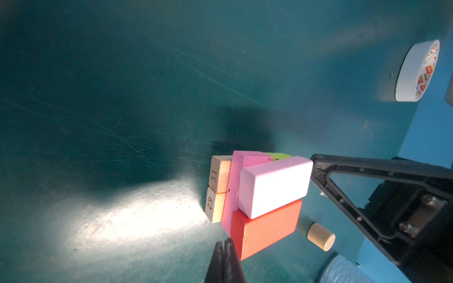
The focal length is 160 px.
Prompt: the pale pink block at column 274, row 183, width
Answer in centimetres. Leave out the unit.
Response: 3.1

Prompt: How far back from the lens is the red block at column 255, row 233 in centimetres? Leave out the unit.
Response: 10.8

